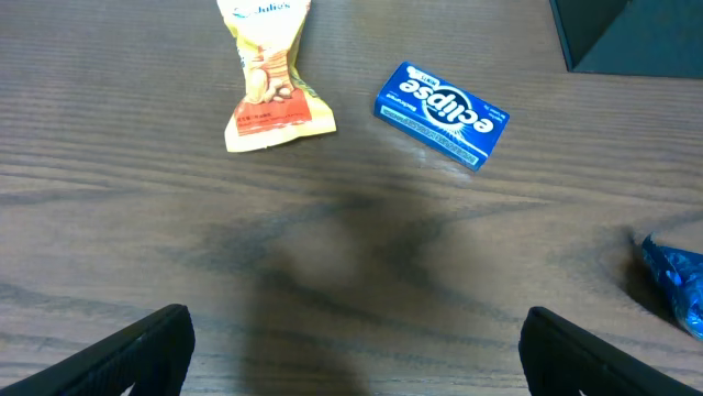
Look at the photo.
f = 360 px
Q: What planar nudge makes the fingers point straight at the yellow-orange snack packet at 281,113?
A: left by 4.2 centimetres, up by 2.4 centimetres
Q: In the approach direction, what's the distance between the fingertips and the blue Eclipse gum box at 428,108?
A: roughly 14.7 centimetres
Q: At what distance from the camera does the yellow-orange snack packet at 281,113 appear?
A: roughly 21.0 centimetres
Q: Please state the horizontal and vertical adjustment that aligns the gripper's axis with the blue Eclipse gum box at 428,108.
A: right by 4.5 centimetres, up by 2.6 centimetres
